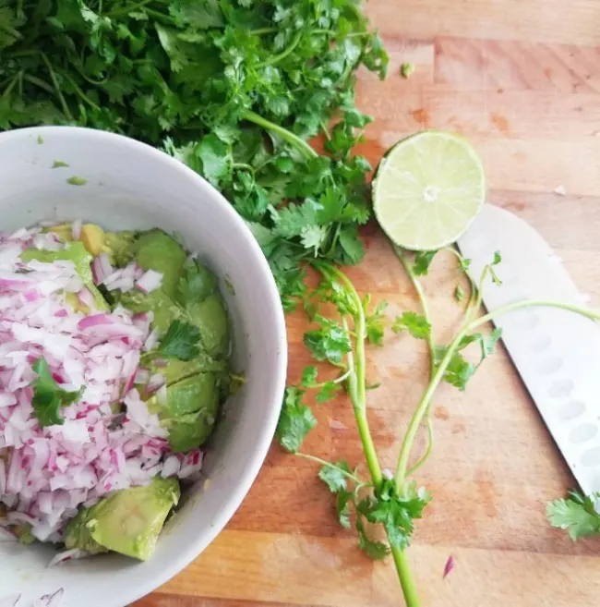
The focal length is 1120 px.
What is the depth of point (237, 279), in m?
0.436
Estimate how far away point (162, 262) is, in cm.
44.1
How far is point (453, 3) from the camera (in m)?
0.526
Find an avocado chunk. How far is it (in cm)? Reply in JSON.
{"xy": [125, 520], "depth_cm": 41.1}
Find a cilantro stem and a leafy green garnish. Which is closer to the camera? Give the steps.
Cilantro stem: pixel (431, 352), depth ≈ 49.6 cm
Leafy green garnish: pixel (49, 395), depth ≈ 39.9 cm
Depths: 39.9 < 49.6
Closer to the camera: leafy green garnish
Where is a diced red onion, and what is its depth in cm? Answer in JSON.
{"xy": [67, 556], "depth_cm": 42.1}
